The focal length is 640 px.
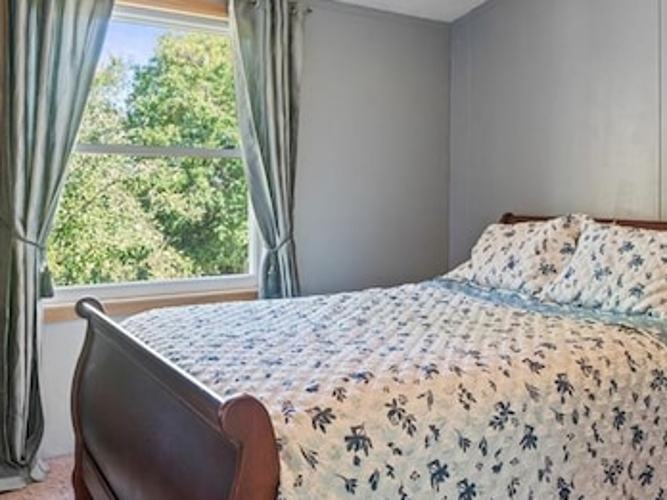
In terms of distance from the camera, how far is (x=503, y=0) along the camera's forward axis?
368 cm

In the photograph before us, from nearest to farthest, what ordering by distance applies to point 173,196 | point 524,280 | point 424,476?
point 424,476, point 524,280, point 173,196

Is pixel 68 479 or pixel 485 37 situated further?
pixel 485 37

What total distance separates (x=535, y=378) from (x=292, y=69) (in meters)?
2.46

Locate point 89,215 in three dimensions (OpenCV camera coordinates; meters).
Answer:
(-1.22, -0.18, 3.39)

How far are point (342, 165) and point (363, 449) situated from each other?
2.63 m

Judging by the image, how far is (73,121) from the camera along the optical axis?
3097 millimetres

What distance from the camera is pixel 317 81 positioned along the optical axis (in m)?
3.76

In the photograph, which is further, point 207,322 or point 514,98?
point 514,98

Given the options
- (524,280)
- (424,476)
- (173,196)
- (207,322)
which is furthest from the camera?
(173,196)

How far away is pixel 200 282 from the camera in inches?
142

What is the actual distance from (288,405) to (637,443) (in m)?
1.04

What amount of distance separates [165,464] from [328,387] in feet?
1.62

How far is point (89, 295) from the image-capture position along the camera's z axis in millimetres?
3381

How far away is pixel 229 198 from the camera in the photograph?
145 inches

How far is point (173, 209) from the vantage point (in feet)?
11.7

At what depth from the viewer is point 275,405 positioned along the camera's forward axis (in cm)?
148

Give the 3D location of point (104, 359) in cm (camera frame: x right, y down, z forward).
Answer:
(-79, 38, 238)

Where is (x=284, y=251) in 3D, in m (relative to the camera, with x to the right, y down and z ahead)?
(-0.26, 0.00, 3.60)

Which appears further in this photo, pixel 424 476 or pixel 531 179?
pixel 531 179

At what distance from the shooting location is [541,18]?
3.39 m

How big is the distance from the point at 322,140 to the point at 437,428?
2534 mm

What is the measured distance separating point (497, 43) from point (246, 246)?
1944 millimetres
